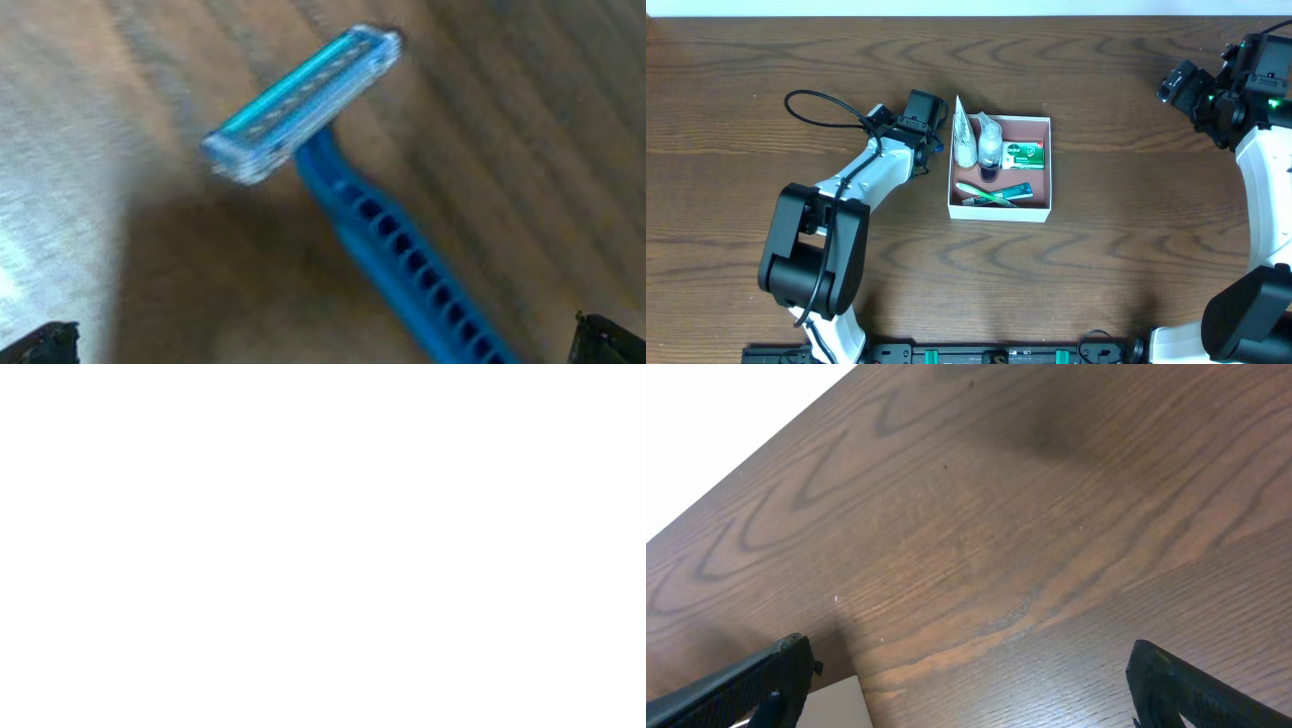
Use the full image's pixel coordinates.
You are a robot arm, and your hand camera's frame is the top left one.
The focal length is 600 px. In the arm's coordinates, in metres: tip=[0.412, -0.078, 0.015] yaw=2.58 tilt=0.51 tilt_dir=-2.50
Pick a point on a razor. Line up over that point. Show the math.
Razor: at (353, 205)
Spot straight below the gripper: (284, 311)
Error right in the image: about 0.012 m
Error up in the image: about 0.022 m
Image right, in the arm's axes = (cos(yaw), sin(yaw)) = (cos(2.58), sin(2.58)) = (-0.846, 0.533)
Image up, in the arm's axes = (-sin(yaw), cos(yaw)) = (-0.533, -0.846)
Move = error right * image right + error up * image up = 0.012 * (-0.846, 0.533) + 0.022 * (-0.533, -0.846) = (-0.022, -0.012) m
Goal = tip + move = (0.412, -0.078) + (-0.022, -0.012) = (0.390, -0.090) m
Distance to move = sqrt((-0.022)^2 + (-0.012)^2) = 0.025 m
Lined up already (within 0.02 m)? 0.025 >= 0.02, so no
